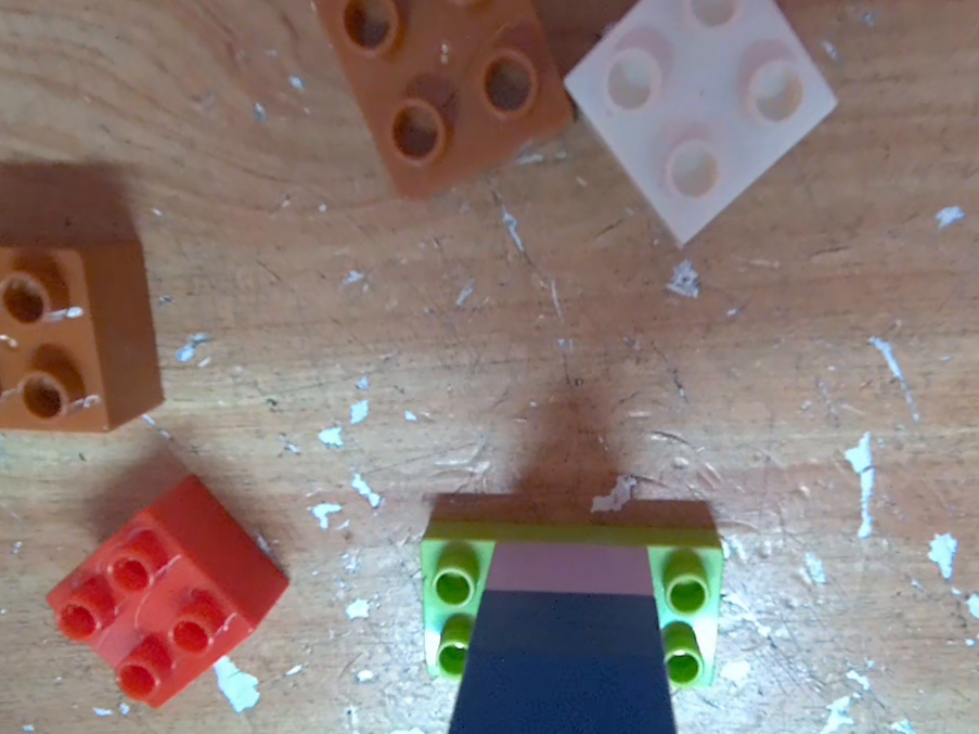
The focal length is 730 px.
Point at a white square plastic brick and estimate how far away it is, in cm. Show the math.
Pixel: (703, 91)
Edge pixels: (634, 8), (773, 163)
Apparent size = √((773 − 634)² + (163 − 8)²) = 208 px
Physical size ≈ 3.1 cm
Depth = focal length × physical size ÷ apparent size = 730 × 3.1 ÷ 208 = 10.9 cm
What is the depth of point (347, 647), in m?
0.173
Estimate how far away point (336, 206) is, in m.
0.142
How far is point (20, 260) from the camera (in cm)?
12.8
